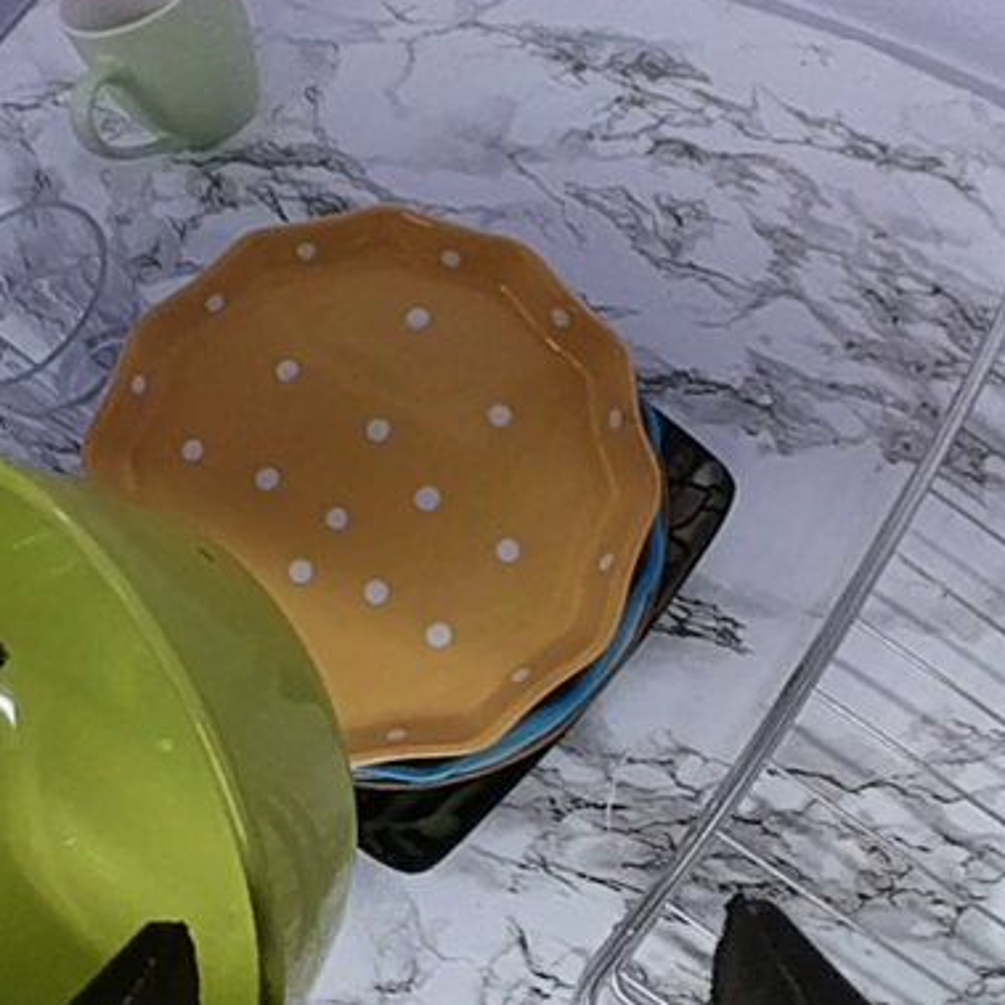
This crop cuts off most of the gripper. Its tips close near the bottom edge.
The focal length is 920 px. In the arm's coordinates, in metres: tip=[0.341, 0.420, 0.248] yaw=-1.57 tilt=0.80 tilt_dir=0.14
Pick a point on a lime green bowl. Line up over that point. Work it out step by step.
Lime green bowl: pixel (144, 770)
Going straight down, the gripper lands at: (539, 852)
Error right in the image ≈ -0.067 m
Error up in the image ≈ 0.023 m
Image right, in the arm's axes = (cos(yaw), sin(yaw)) = (cos(-1.57), sin(-1.57)) = (0.001, -1.000)
Image up, in the arm's axes = (-sin(yaw), cos(yaw)) = (1.000, 0.001)
Move = error right × image right + error up × image up = -0.067 × (0.001, -1.000) + 0.023 × (1.000, 0.001) = (0.023, 0.067) m
Target = tip + move = (0.341, 0.420) + (0.023, 0.067) = (0.364, 0.487) m
Length of the move = √(0.023² + 0.067²) = 0.071 m
Lined up before the move (within 0.02 m)? 0.071 ≥ 0.02, so no
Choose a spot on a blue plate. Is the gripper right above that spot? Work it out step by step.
Blue plate: pixel (574, 696)
Going straight down, the gripper lands at: (539, 852)
Error right in the image ≈ 0.014 m
Error up in the image ≈ 0.052 m
Image right, in the arm's axes = (cos(yaw), sin(yaw)) = (cos(-1.57), sin(-1.57)) = (0.001, -1.000)
Image up, in the arm's axes = (-sin(yaw), cos(yaw)) = (1.000, 0.001)
Move = error right × image right + error up × image up = 0.014 × (0.001, -1.000) + 0.052 × (1.000, 0.001) = (0.052, -0.014) m
Target = tip + move = (0.341, 0.420) + (0.052, -0.014) = (0.393, 0.406) m
Length of the move = √(0.052² + (-0.014)²) = 0.054 m
Lined up (within 0.02 m)? 0.054 ≥ 0.02, so no
